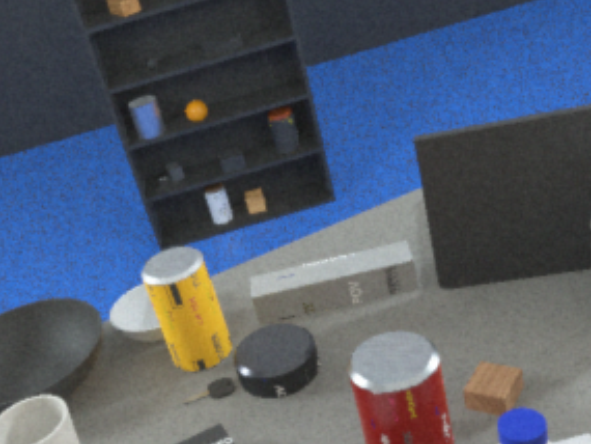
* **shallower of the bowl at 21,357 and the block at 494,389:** The block
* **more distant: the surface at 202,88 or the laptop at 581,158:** The surface at 202,88
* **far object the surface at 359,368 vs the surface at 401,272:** The surface at 401,272
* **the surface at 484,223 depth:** 90.2 cm
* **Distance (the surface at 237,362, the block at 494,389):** 25.3 cm
